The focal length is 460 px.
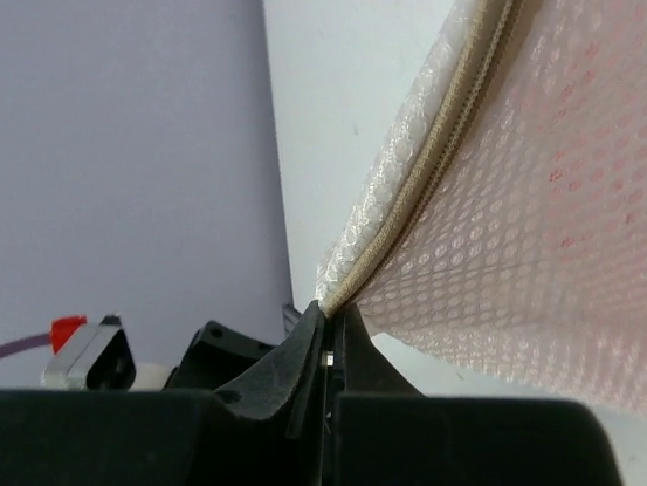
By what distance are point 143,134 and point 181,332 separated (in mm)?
310

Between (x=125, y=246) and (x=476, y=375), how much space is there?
0.52 meters

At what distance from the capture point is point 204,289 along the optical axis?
0.76 meters

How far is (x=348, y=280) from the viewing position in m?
0.13

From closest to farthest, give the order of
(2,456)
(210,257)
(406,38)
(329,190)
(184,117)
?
(2,456) → (406,38) → (329,190) → (184,117) → (210,257)

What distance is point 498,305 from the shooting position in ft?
0.54

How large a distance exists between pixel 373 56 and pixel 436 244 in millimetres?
356

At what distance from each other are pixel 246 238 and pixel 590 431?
0.75m

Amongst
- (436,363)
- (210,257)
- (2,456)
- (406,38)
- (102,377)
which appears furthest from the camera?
(210,257)

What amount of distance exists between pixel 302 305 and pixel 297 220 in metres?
0.15

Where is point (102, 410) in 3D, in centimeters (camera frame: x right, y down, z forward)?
(-1.6, 1.2, 3.4)

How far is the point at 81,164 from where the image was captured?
0.63 metres

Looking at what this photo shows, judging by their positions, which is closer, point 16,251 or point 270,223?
point 16,251

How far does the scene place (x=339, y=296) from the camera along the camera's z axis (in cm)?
13.3

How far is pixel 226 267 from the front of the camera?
0.77 meters

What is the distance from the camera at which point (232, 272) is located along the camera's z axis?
0.77 meters

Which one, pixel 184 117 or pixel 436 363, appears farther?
pixel 184 117

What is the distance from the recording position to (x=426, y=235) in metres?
0.14

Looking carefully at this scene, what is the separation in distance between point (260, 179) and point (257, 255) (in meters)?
0.13

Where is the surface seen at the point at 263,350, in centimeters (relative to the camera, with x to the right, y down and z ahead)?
(-4.1, 7.4, 31.6)

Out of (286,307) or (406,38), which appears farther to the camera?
(286,307)

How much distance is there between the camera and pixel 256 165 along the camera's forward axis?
750mm

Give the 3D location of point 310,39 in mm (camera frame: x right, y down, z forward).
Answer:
(-15, -241, 552)
